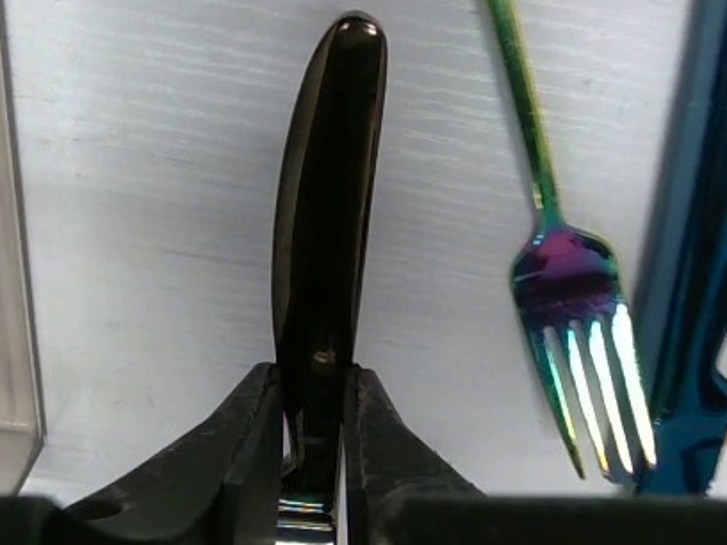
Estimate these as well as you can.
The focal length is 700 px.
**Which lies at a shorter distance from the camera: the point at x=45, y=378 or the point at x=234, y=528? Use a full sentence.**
Comparing the point at x=45, y=378 with the point at x=234, y=528, the nearer to the camera is the point at x=234, y=528.

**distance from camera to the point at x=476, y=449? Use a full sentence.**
The image puts the point at x=476, y=449 at a depth of 186 mm.

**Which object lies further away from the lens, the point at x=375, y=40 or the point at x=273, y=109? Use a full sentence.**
Between the point at x=375, y=40 and the point at x=273, y=109, the more distant from the lens is the point at x=273, y=109.

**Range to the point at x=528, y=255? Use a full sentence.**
In camera coordinates, the point at x=528, y=255 has a depth of 154 mm.

